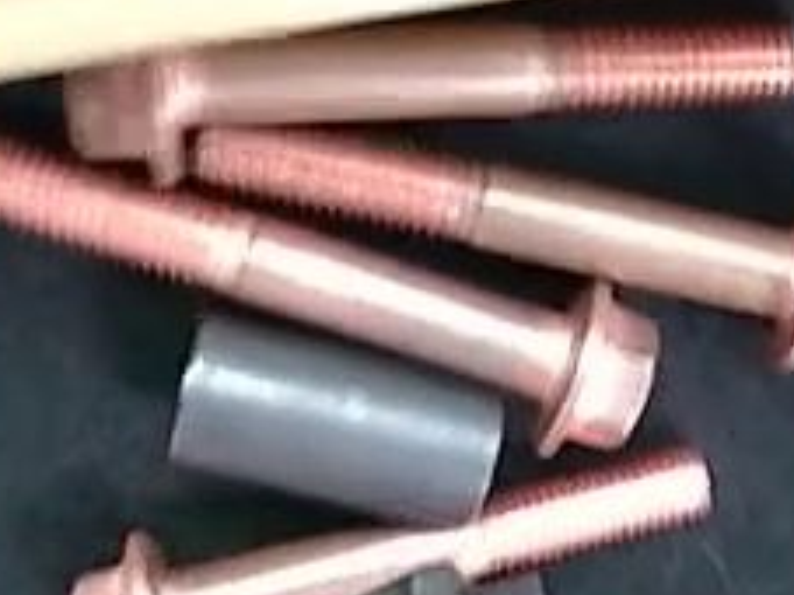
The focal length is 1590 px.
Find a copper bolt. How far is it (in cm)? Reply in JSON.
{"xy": [578, 362], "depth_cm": 15.8}
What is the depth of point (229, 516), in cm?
17.4
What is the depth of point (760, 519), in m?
0.18
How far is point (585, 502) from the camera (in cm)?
17.1
